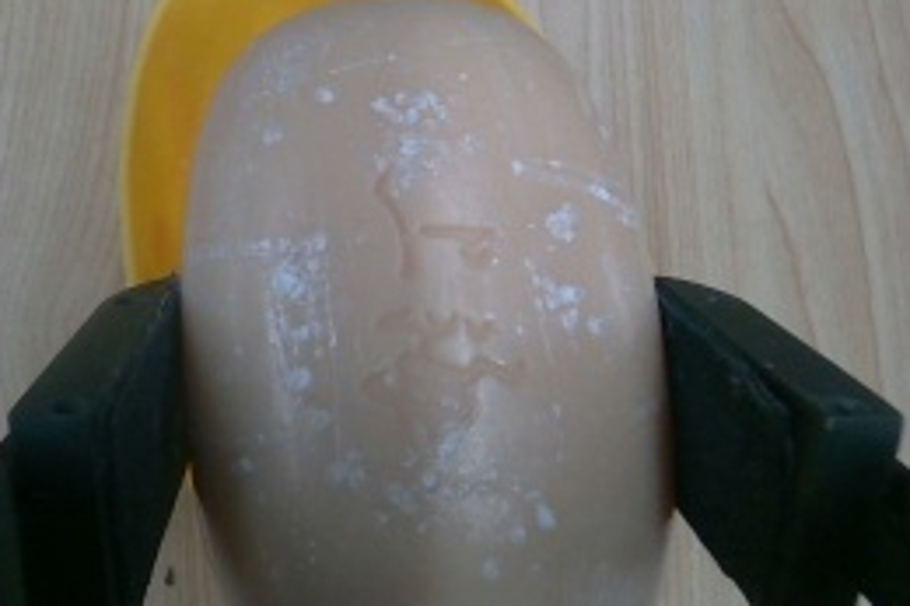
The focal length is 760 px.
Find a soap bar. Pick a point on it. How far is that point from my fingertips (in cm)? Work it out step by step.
Where the fingertips would meet: pixel (415, 338), depth ≈ 11.2 cm
Soap bar: pixel (425, 394), depth ≈ 6.7 cm
Ahead = object depth - fingertip depth = 6.7 - 11.2 = -4.5 cm
Right of the fingertips ≈ -0.3 cm
Down from the fingertips ≈ 0.2 cm
Distance = √(ahead² + right² + down²) = √((-4.5)² + (-0.3)² + 0.2²) = 4.5 cm
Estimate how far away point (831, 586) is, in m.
0.068
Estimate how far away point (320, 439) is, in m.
0.068
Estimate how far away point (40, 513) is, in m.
0.066
